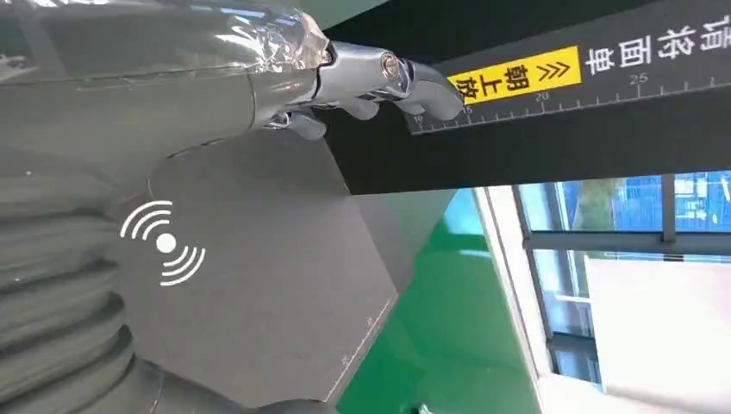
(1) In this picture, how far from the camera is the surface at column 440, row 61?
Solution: 195 mm.
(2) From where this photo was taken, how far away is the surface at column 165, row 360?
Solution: 172 mm.
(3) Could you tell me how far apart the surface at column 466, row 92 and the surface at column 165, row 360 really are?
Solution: 201 mm.
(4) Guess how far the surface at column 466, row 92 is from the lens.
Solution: 197 mm.
